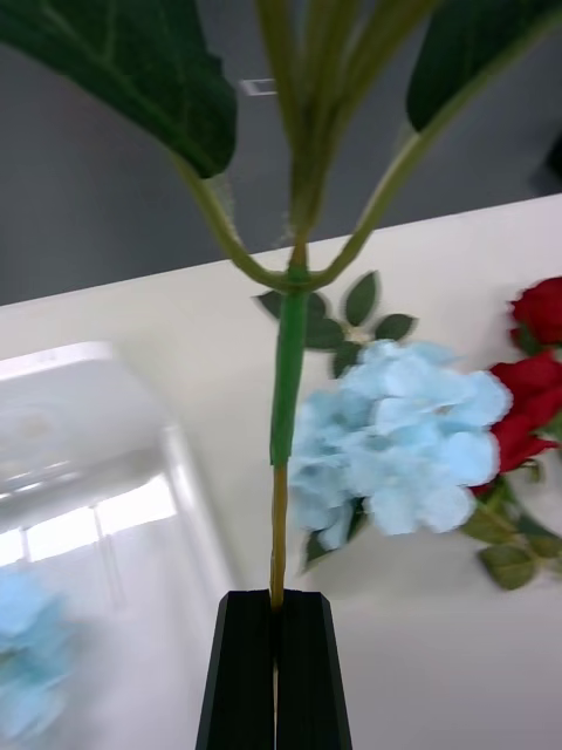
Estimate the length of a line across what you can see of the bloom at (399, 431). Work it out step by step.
Real size ≈ 13.1 cm
Opposite edges: (385, 532), (413, 343)
Apparent size = √((413 − 385)² + (532 − 343)²) = 191 px
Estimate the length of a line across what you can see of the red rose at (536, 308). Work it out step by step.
Real size ≈ 5.4 cm
Opposite edges: (536, 285), (536, 340)
Apparent size = 340 − 285 = 55 px
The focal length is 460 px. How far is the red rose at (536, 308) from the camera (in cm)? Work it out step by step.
Distance from the camera = focal length × real size / apparent size = 460 × 5.4 / 55 = 45.2 cm
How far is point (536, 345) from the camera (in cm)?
45.5
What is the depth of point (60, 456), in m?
0.318
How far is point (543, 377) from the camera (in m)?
0.377
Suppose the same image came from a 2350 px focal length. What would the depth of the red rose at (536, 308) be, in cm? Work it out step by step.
Distance from the camera = focal length × real size / apparent size = 2350 × 5.4 / 55 = 230.7 cm
